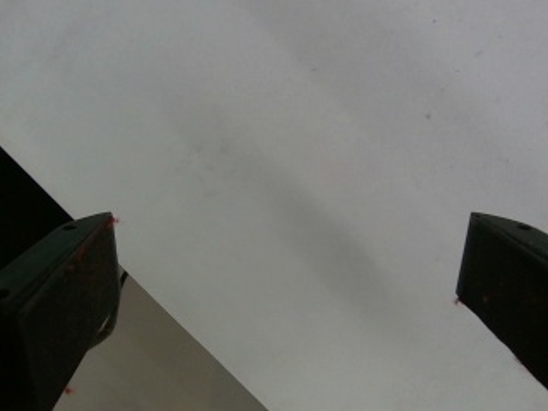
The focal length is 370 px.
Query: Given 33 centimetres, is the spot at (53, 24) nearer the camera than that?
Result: Yep
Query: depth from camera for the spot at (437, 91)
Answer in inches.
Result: 7.8 inches
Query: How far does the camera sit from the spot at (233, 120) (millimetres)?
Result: 209 millimetres
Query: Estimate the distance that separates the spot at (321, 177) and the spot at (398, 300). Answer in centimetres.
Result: 8.6 centimetres
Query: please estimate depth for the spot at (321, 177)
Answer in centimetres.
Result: 21.1 centimetres
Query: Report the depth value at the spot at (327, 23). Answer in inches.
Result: 7.7 inches
